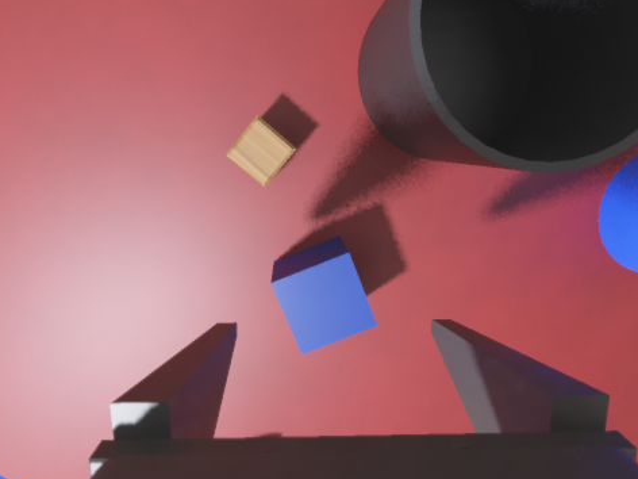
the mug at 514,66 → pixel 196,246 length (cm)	17.3
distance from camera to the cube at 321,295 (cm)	18.9
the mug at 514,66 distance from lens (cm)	20.5
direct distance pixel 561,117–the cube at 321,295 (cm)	11.8
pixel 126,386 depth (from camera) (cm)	23.0
